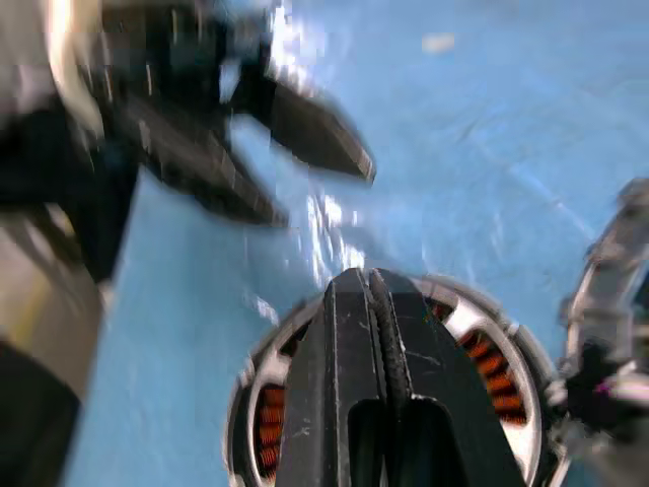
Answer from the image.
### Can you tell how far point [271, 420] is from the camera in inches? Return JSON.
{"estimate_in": 4.5}

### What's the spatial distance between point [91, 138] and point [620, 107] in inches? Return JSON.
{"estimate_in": 11.3}

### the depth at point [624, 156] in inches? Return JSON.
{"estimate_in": 8.3}

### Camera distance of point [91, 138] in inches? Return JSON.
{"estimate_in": 5.8}

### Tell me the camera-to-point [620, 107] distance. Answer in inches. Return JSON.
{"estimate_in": 9.5}

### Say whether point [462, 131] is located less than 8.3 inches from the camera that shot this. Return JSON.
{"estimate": false}

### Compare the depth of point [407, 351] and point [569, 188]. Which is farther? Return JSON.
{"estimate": "point [569, 188]"}

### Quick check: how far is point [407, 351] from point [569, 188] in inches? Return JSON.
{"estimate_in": 7.4}

